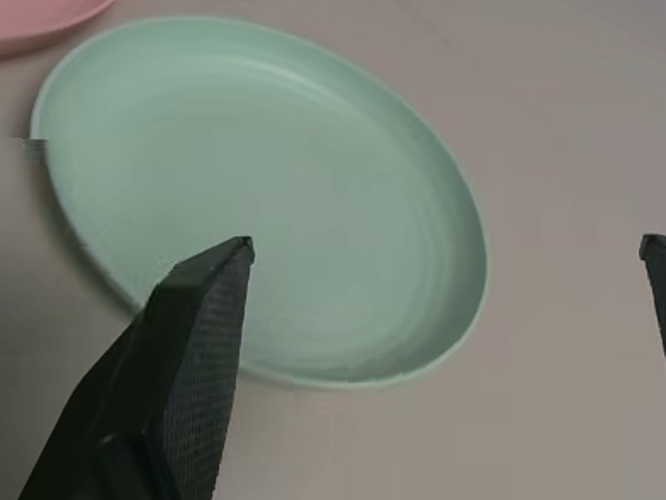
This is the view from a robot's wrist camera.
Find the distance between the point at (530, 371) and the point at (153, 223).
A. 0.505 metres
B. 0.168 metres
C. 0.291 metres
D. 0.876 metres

B

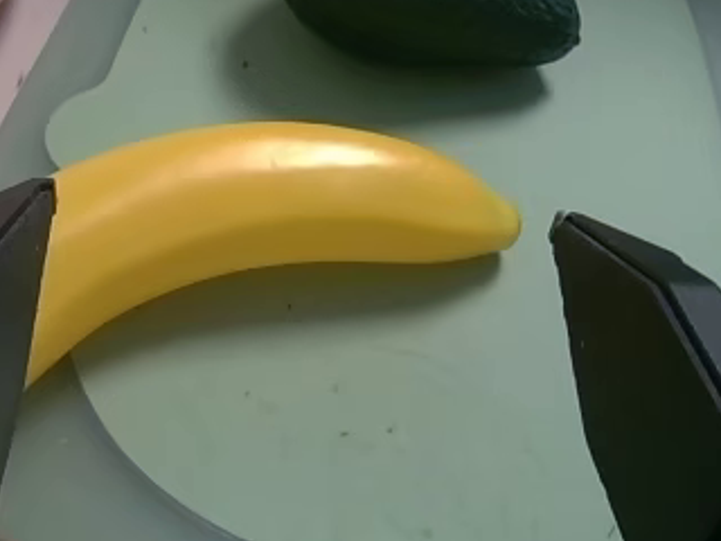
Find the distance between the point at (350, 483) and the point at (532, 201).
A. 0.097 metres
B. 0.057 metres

A

